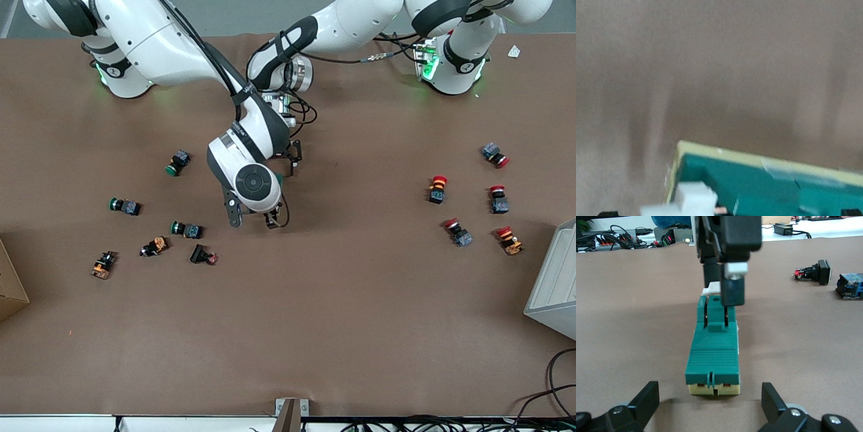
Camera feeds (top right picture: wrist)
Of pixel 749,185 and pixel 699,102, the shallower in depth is pixel 749,185.
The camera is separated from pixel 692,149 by 18.0 cm.
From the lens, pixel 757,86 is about 18.3 cm away.
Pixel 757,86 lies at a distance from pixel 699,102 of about 2.9 cm.
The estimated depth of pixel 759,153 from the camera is 19.3 cm.
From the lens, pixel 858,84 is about 19.3 cm away.
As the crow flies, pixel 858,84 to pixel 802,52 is 3.7 cm.
